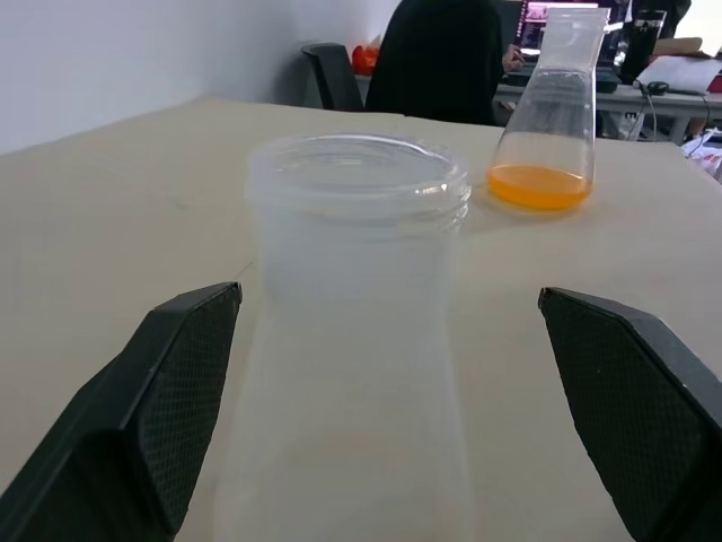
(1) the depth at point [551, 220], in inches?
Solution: 15.6 in
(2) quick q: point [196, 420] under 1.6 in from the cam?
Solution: no
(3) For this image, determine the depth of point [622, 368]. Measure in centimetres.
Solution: 7.1 cm
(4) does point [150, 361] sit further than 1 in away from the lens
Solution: yes
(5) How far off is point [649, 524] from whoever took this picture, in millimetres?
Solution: 64 mm
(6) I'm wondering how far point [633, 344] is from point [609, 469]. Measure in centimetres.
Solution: 2.2 cm
